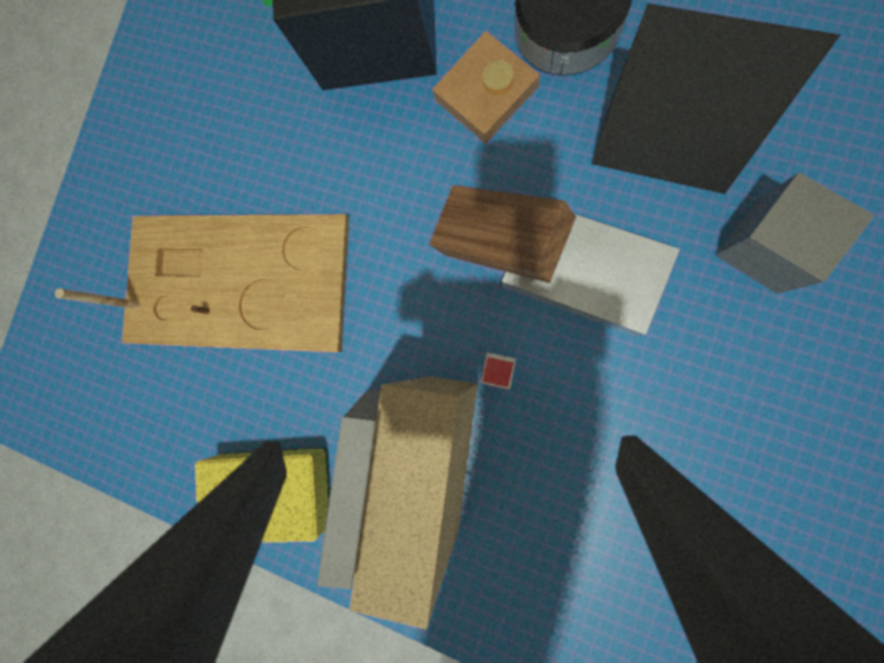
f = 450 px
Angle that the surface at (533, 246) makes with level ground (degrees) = 27
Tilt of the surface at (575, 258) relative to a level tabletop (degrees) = 0
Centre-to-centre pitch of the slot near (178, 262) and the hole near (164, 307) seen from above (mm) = 41
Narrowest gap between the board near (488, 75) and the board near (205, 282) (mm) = 120
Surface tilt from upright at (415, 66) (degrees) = 0
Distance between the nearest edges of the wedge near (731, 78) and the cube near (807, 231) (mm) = 20
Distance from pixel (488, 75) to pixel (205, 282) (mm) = 288
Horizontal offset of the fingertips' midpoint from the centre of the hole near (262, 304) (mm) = 203
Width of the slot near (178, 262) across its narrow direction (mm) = 25
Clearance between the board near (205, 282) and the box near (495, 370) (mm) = 121
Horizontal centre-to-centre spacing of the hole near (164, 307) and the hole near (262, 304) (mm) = 92
